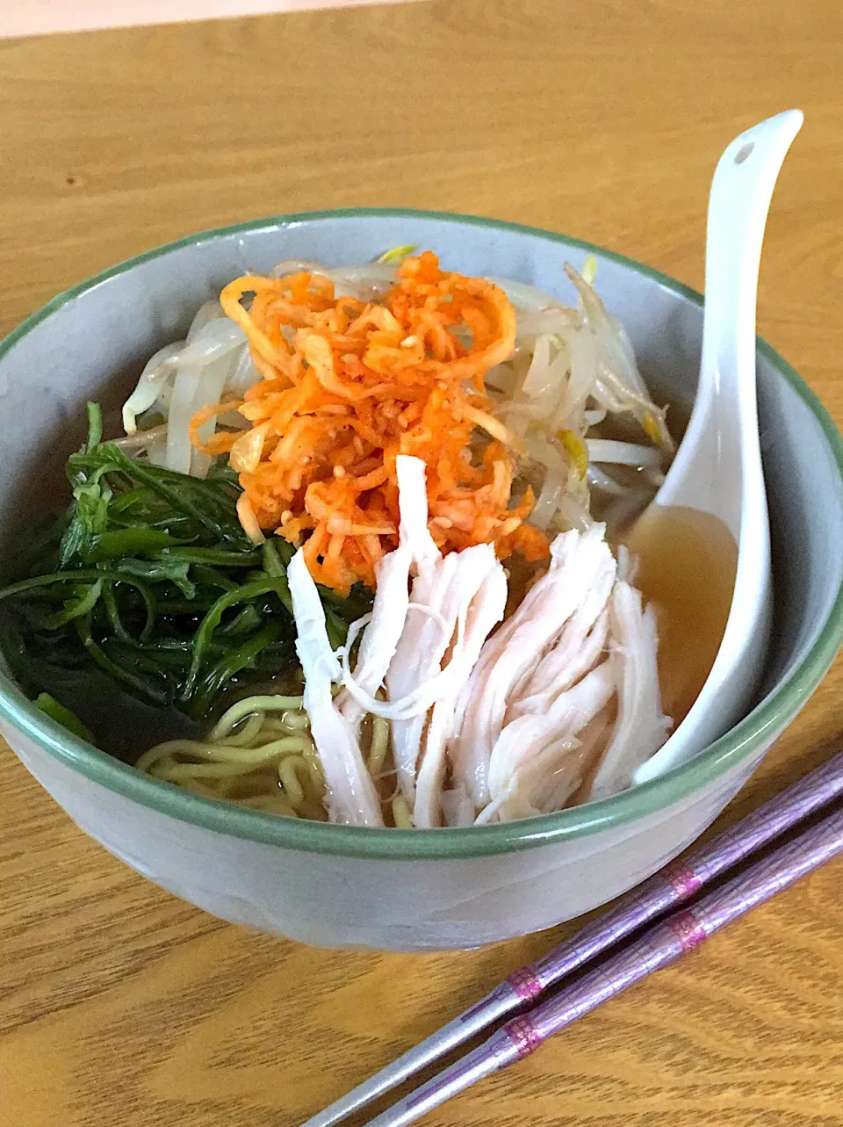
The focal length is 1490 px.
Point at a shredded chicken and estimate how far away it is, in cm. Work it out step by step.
Position in the image: (523, 653)
Endpoints: (456, 775), (595, 524)
Apparent size = √((595 − 456)² + (775 − 524)²) = 287 px
True size ≈ 5.8 cm
Depth = focal length × true size ÷ apparent size = 1490 × 5.8 ÷ 287 = 30.1 cm
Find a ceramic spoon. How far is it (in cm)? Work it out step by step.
Position in the image: (727, 438)
Endpoints: (700, 749), (754, 127)
Apparent size = √((754 − 700)² + (749 − 127)²) = 624 px
True size ≈ 13.3 cm
Depth = focal length × true size ÷ apparent size = 1490 × 13.3 ÷ 624 = 31.8 cm
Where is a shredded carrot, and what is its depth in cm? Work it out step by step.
Position in the image: (373, 417)
Endpoints: (271, 278), (498, 556)
Apparent size = √((498 − 271)² + (556 − 278)²) = 359 px
True size ≈ 7.4 cm
Depth = focal length × true size ÷ apparent size = 1490 × 7.4 ÷ 359 = 30.7 cm
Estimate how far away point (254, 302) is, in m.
0.313
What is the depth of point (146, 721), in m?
0.310
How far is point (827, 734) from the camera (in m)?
0.323
